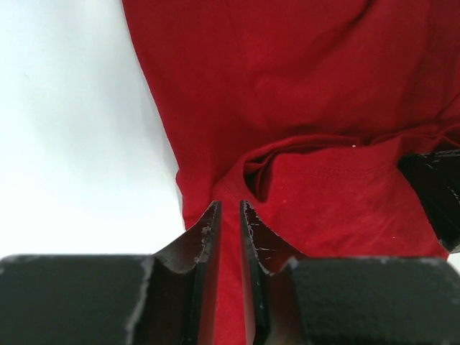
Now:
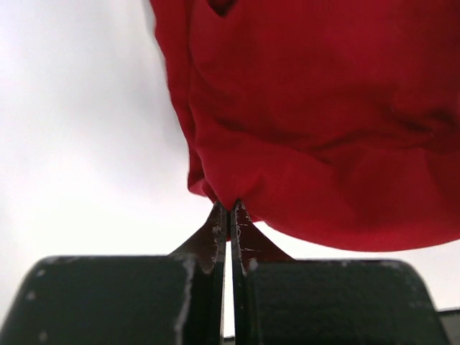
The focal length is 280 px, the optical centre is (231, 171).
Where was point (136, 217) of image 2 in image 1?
hidden
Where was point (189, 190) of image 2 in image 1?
hidden
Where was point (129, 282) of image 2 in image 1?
on the gripper
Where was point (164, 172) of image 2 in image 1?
hidden
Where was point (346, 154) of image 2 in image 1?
hidden
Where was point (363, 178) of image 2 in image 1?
hidden
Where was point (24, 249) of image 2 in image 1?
out of view
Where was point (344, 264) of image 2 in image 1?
on the gripper
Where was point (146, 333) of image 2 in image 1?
on the gripper
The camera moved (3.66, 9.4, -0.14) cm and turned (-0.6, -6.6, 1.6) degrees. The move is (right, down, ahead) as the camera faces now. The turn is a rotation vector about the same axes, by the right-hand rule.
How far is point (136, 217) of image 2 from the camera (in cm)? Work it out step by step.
Same point in image 1: hidden, so can't triangulate
Estimated depth ≈ 24.9 cm
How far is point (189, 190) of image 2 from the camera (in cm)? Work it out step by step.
Same point in image 1: hidden, so can't triangulate
Estimated depth ≈ 23.8 cm
